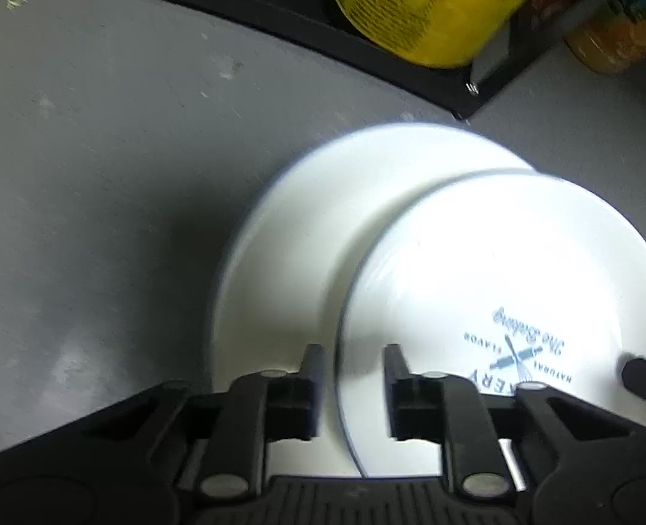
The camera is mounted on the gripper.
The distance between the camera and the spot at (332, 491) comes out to 60 mm.
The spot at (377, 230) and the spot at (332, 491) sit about 126 mm from each other.
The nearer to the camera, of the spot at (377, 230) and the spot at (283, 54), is the spot at (377, 230).
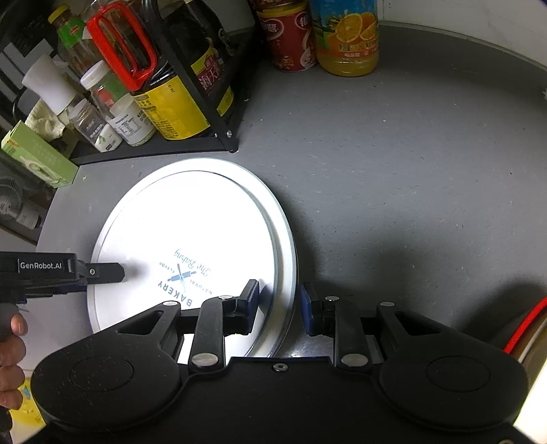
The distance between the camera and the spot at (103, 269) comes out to 156 mm.
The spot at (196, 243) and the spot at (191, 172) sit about 54 mm from each other.
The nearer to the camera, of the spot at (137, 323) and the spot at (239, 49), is the spot at (137, 323).
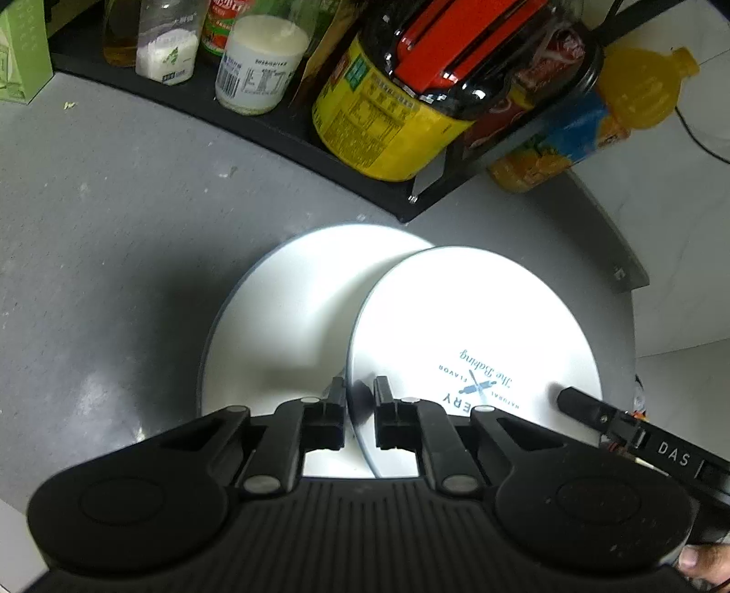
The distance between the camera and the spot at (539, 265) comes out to 361 mm.
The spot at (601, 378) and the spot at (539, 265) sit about 210 mm from each other.
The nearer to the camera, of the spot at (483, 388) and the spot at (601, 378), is the spot at (483, 388).
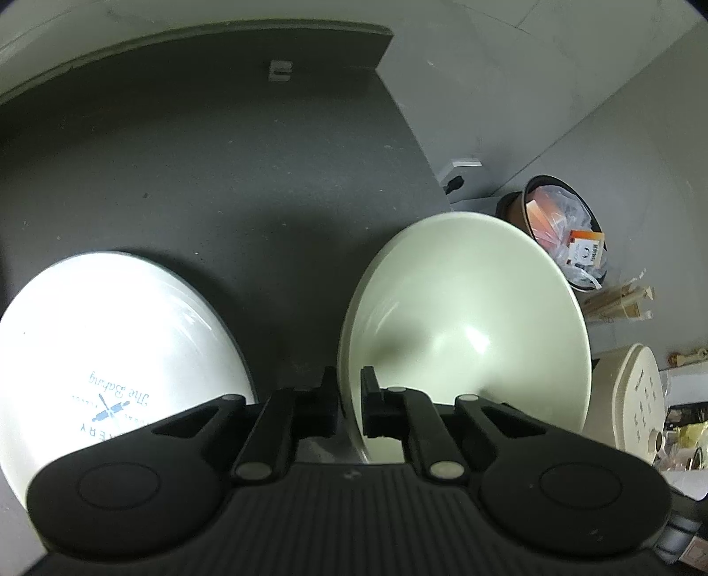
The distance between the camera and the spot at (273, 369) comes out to 181 mm.
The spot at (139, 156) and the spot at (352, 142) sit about 166 mm from each other.
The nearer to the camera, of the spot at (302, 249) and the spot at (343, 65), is the spot at (302, 249).
